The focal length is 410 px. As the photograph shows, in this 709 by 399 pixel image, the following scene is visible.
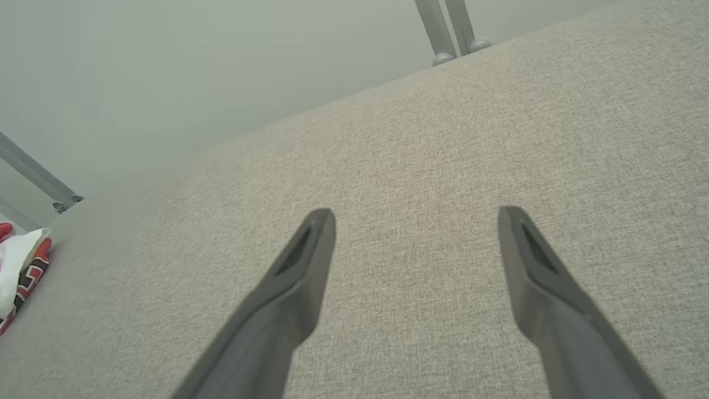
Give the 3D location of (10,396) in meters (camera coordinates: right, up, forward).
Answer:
(-0.279, -0.160, 0.358)

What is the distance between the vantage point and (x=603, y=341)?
0.218ft

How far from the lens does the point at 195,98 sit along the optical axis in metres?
0.869

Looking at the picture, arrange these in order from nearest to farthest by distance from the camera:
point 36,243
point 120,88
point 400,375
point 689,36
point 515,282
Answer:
1. point 515,282
2. point 400,375
3. point 689,36
4. point 36,243
5. point 120,88

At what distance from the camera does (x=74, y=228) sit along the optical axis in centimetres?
55.3

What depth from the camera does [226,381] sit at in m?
0.066

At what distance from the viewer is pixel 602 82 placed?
0.278 meters

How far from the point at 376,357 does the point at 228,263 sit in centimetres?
16.0

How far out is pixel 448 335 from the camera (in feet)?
0.672

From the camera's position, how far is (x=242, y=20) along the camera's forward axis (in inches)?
29.20

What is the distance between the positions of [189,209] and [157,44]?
0.517 m

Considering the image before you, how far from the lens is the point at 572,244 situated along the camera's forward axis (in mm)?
203

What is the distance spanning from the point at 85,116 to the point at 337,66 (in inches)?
22.55

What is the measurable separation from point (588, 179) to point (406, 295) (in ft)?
0.411

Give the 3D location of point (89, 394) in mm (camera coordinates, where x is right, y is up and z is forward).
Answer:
(-185, -137, 309)

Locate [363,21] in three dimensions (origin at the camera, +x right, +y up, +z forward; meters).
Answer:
(0.018, 0.313, 0.712)

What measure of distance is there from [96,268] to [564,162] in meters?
0.437

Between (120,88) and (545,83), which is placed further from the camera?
(120,88)

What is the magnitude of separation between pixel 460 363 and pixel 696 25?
0.311 m

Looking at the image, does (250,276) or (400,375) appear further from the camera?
(250,276)

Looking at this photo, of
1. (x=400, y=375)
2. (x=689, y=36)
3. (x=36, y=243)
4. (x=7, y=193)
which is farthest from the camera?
(x=7, y=193)

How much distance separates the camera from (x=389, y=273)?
0.248 meters

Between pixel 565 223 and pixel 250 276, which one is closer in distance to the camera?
pixel 565 223
